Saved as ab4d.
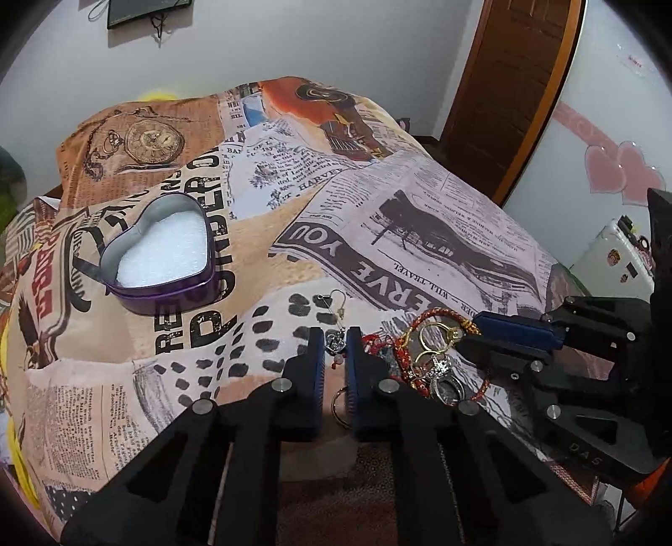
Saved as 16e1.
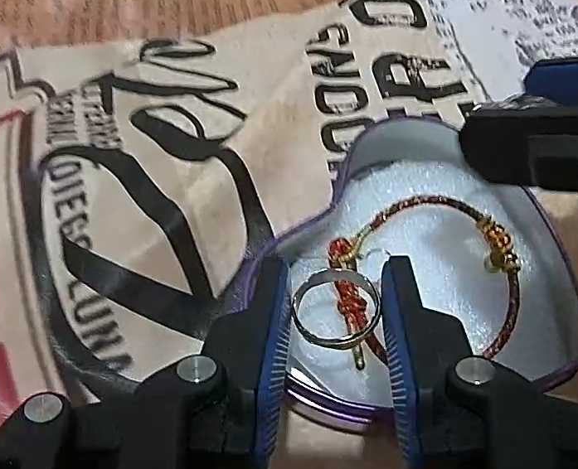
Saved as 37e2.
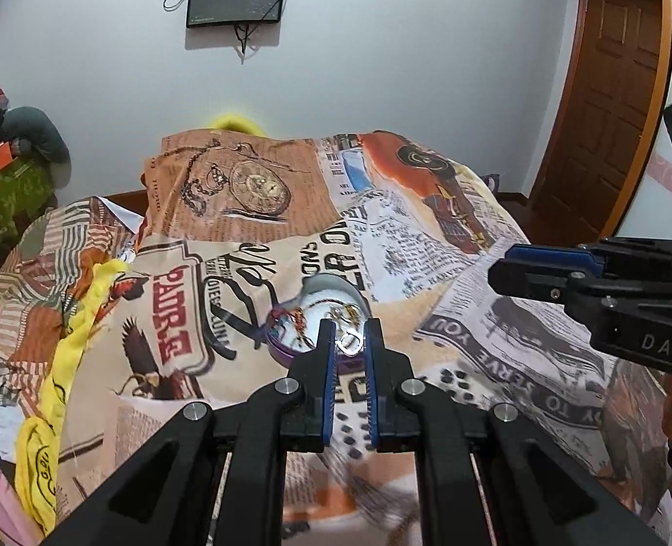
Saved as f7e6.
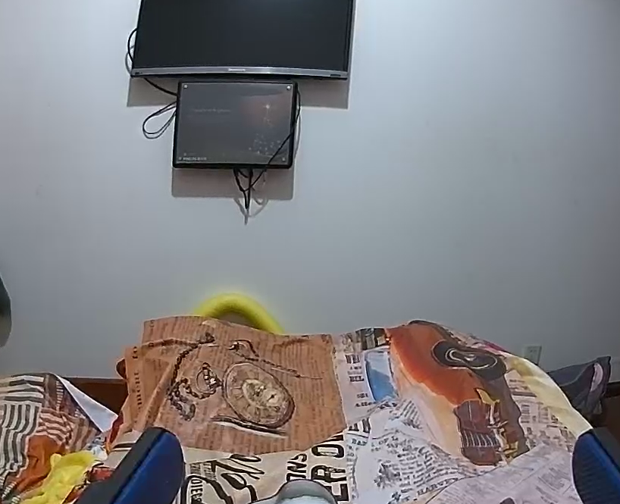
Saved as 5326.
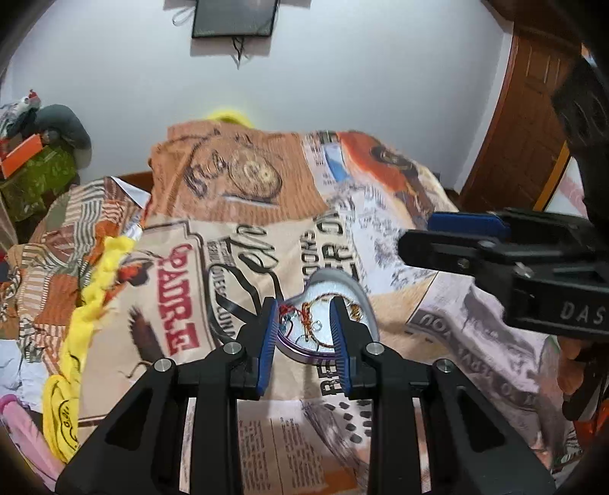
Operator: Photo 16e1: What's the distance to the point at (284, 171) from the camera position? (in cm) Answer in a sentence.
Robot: The distance between the lens and the point at (284, 171) is 18.5cm.
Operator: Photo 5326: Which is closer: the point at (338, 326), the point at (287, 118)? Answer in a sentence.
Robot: In the depth comparison of the point at (338, 326) and the point at (287, 118), the closer one is the point at (338, 326).
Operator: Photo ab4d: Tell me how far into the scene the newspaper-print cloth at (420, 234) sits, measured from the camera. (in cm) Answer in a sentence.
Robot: Measured from the camera, the newspaper-print cloth at (420, 234) is 20.9cm away.
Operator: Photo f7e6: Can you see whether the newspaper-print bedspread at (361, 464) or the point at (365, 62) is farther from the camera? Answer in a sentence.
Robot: Between the newspaper-print bedspread at (361, 464) and the point at (365, 62), the more distant from the lens is the point at (365, 62).
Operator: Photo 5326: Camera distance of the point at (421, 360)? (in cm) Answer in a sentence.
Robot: The depth of the point at (421, 360) is 18.3cm.
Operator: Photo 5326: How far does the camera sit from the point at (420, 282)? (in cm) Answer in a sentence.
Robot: Measured from the camera, the point at (420, 282) is 27.0cm away.
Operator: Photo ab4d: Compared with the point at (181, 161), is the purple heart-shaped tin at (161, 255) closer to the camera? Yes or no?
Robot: yes
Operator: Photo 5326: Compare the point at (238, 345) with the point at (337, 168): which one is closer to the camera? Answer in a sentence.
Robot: Of the two, the point at (238, 345) and the point at (337, 168), the one nearest the camera is the point at (238, 345).
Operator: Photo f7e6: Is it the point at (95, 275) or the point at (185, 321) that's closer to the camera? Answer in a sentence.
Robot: Checking the point at (95, 275) against the point at (185, 321), the one with less depth is the point at (185, 321).
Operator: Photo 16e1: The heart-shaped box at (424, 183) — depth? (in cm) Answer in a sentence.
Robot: The distance between the lens and the heart-shaped box at (424, 183) is 16.3cm.
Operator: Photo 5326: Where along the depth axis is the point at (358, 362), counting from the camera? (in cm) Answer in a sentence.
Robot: From the lens, the point at (358, 362) is about 7.1cm away.
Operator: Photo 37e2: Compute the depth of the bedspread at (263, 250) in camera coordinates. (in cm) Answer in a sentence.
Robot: The distance from the camera to the bedspread at (263, 250) is 42.2cm.
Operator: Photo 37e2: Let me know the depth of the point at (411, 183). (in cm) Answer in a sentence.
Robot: Along the camera's viewing axis, the point at (411, 183) is 64.6cm out.
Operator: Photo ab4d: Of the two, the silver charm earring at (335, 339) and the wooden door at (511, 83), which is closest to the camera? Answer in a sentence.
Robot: Between the silver charm earring at (335, 339) and the wooden door at (511, 83), the one that comes first in depth is the silver charm earring.
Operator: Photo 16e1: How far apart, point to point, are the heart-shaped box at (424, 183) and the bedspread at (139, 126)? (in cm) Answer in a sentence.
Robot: The segment joining the heart-shaped box at (424, 183) and the bedspread at (139, 126) has a length of 11.8cm.
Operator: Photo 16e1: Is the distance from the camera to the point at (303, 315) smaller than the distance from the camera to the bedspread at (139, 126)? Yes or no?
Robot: yes
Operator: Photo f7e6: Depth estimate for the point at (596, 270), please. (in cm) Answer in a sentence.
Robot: Measured from the camera, the point at (596, 270) is 175.3cm away.
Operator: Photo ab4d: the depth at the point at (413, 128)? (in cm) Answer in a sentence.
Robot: The estimated depth of the point at (413, 128) from the camera is 180.4cm.
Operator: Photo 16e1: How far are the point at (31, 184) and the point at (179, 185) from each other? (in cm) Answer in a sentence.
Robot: The Euclidean distance from the point at (31, 184) to the point at (179, 185) measures 5.5cm.
